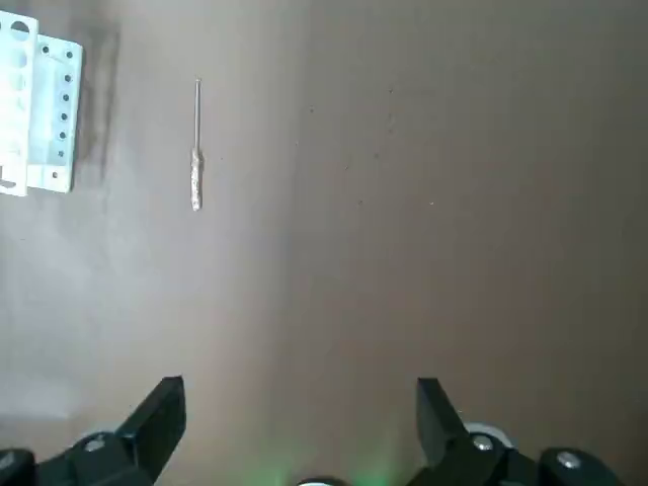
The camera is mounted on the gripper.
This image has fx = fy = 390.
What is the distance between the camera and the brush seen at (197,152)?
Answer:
60.1 cm
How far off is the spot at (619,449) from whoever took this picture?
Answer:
68.9 cm
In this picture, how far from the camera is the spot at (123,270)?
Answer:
63.4 cm
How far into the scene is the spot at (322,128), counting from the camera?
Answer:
59.6 cm
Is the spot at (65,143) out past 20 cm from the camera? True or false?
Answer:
true
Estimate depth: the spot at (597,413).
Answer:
67.8 cm
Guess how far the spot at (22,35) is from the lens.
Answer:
49.8 cm
